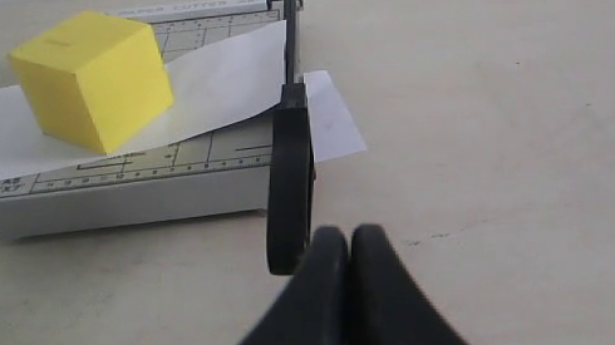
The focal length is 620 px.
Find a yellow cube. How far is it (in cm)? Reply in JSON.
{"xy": [92, 74], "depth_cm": 35.9}
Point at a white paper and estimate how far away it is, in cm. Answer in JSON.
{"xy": [227, 80], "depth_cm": 43.5}
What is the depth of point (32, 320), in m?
0.334
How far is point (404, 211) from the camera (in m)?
0.375
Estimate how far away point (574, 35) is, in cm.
52.1
